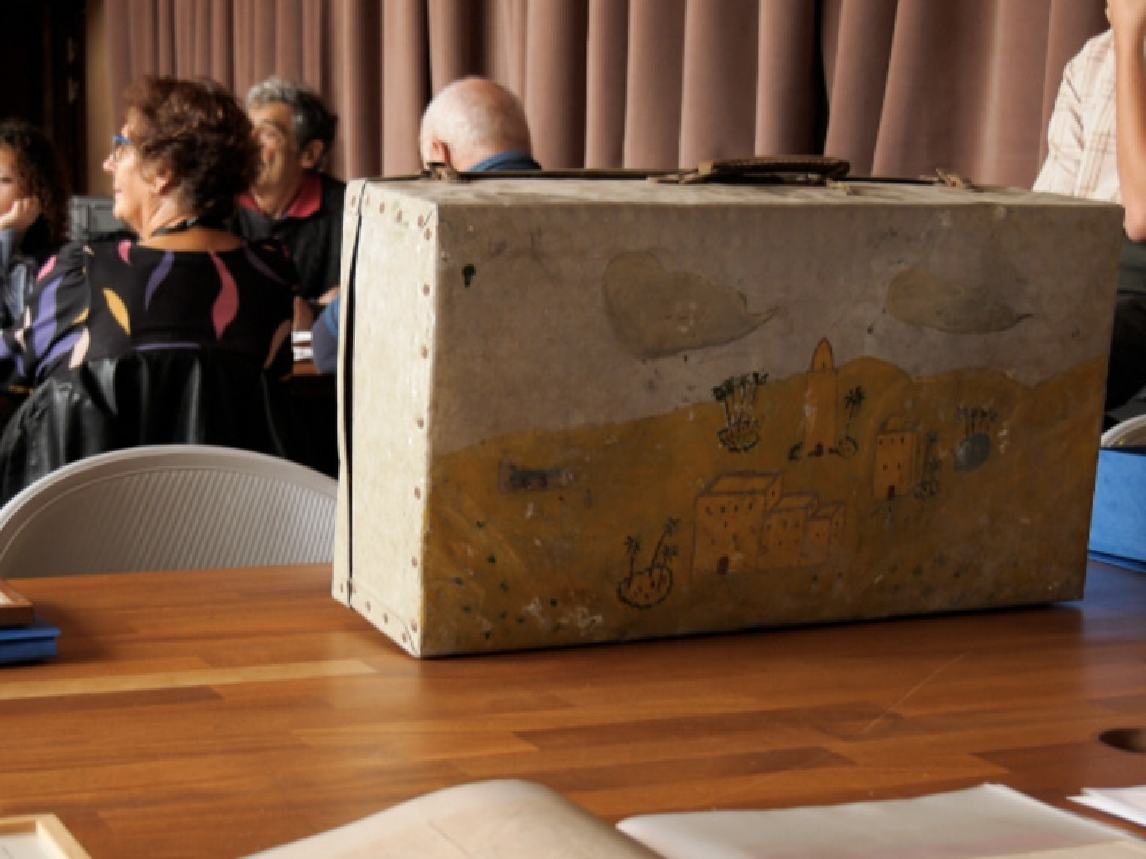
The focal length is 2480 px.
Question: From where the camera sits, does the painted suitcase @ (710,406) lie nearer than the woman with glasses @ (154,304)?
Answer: yes

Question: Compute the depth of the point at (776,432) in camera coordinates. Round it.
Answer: approx. 2.4 meters

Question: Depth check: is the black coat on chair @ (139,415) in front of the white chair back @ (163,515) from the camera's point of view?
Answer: no

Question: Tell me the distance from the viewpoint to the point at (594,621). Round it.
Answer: approx. 2.4 meters

